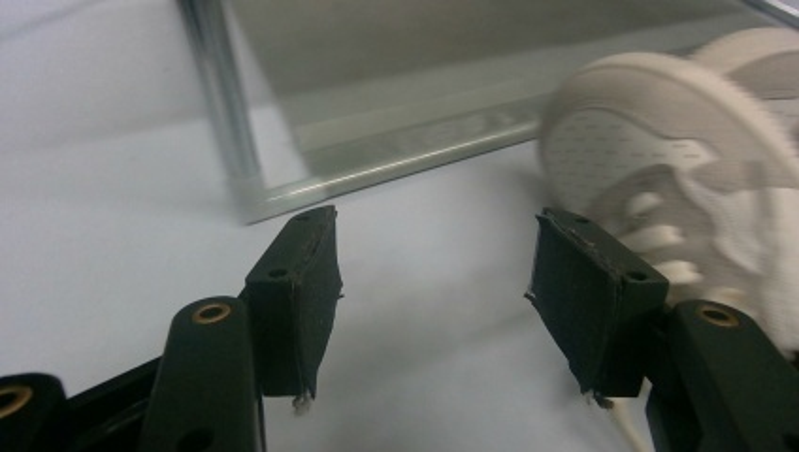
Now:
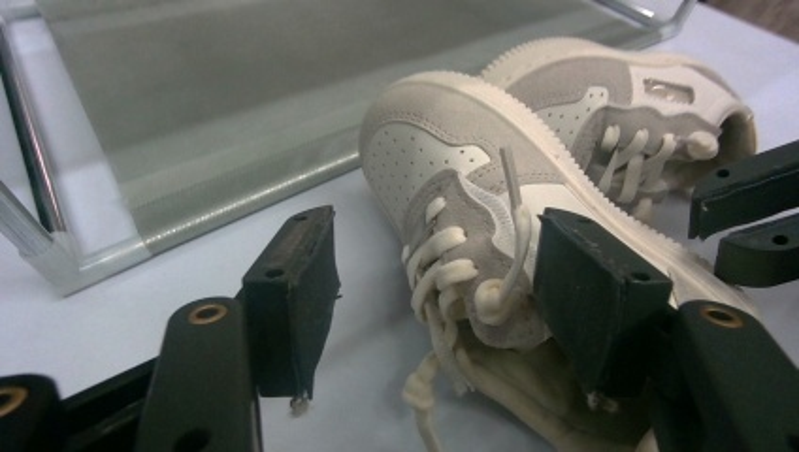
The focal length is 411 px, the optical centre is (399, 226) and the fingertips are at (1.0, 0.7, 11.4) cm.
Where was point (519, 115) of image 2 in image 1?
[746, 110]
